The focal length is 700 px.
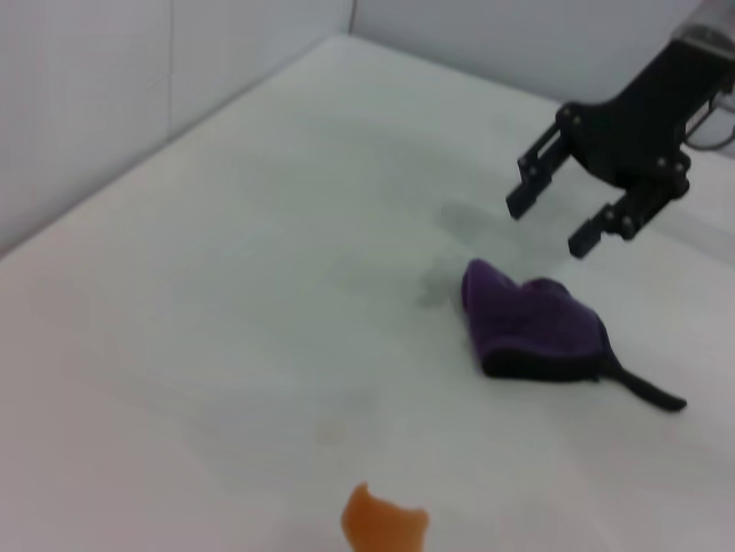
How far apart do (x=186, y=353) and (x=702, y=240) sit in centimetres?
49.2

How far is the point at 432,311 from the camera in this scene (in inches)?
20.20

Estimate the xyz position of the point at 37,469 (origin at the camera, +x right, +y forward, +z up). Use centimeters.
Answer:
(-16.4, 35.9, -9.7)

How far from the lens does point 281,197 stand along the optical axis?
1.937 ft

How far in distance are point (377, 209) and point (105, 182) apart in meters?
0.222

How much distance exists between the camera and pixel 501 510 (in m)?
0.391

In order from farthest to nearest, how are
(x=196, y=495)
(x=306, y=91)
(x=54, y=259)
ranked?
(x=306, y=91) → (x=54, y=259) → (x=196, y=495)

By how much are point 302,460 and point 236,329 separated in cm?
10.9

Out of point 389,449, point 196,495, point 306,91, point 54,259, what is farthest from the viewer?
point 306,91

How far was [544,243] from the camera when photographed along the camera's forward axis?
611mm

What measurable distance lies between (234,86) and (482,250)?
0.300m

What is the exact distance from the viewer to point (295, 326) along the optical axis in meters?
0.474

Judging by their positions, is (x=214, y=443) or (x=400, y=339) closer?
(x=214, y=443)

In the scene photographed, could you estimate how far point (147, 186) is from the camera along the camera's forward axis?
564 millimetres

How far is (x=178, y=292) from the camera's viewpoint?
1.570ft

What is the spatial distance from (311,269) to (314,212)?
0.252 feet

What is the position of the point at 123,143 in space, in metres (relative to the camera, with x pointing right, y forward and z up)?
(-0.187, 0.557, 0.108)

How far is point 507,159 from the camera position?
71.9 cm

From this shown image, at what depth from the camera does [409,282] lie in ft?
1.750

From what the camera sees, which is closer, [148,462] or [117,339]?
[148,462]

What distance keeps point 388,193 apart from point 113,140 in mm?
233

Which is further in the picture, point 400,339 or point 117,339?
point 400,339

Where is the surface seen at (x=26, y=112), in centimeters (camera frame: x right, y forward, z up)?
(-21.0, 44.5, 10.5)
